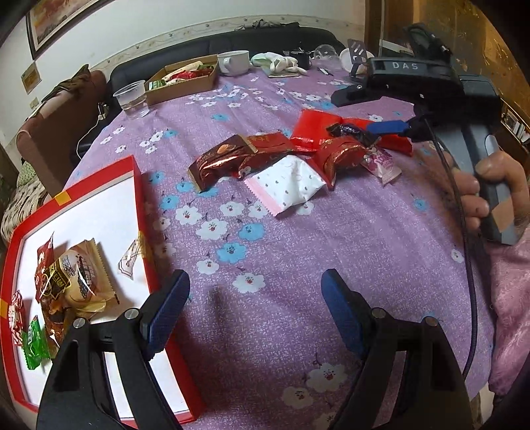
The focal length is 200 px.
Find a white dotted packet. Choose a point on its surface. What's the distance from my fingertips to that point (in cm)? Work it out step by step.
Where the fingertips would meet: pixel (254, 270), depth ≈ 13.1 cm
White dotted packet: pixel (288, 185), depth ≈ 17.3 cm
Ahead = object depth − fingertip depth = 17.3 − 13.1 = 4.2 cm
Right of the fingertips ≈ 2.9 cm
Down from the fingertips ≈ -6.2 cm
Distance = √(ahead² + right² + down²) = √(4.2² + 2.9² + (-6.2)²) = 8.0 cm
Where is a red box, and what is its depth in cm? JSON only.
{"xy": [140, 213], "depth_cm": 16.2}
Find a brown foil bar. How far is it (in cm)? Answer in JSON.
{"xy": [219, 162], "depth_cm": 19.8}
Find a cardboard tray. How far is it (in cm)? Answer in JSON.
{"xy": [182, 83], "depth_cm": 36.2}
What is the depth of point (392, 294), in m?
0.12
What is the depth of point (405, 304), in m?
0.12
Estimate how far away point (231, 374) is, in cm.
10.2
